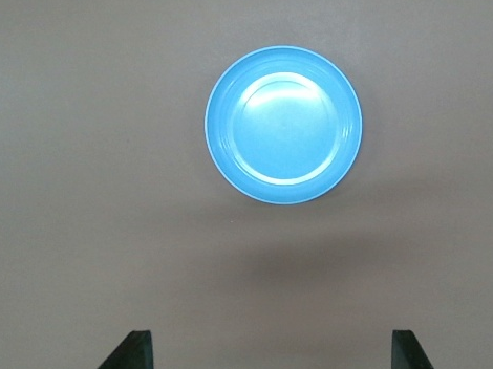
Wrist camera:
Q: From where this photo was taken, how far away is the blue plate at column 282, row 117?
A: Approximately 52.8 cm
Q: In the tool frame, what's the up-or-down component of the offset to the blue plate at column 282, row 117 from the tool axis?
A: 11.8 cm up
